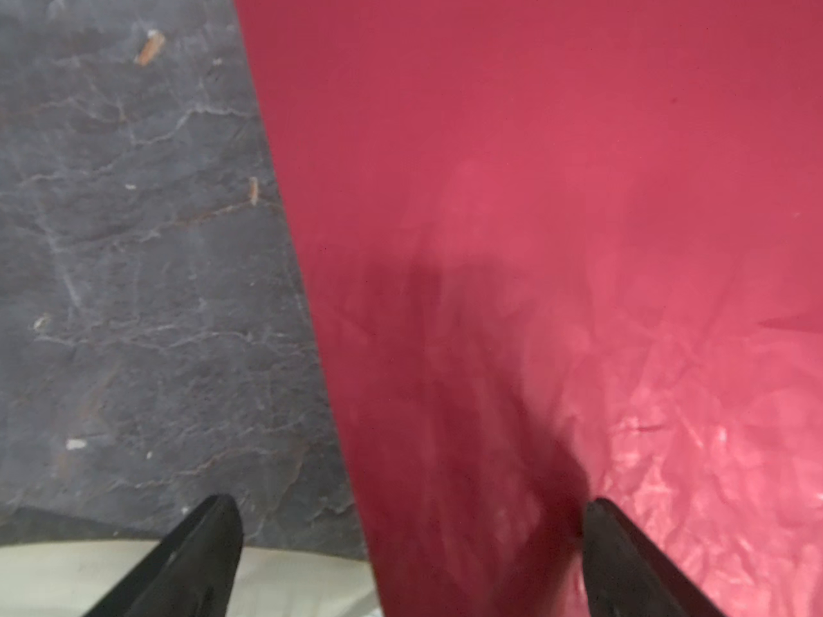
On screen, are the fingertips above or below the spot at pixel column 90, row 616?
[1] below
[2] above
2
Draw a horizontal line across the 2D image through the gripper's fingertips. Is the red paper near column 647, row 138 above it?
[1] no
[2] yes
2
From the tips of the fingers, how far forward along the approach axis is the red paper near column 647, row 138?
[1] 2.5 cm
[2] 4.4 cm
2
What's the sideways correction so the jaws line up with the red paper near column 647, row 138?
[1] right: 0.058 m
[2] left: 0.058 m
1
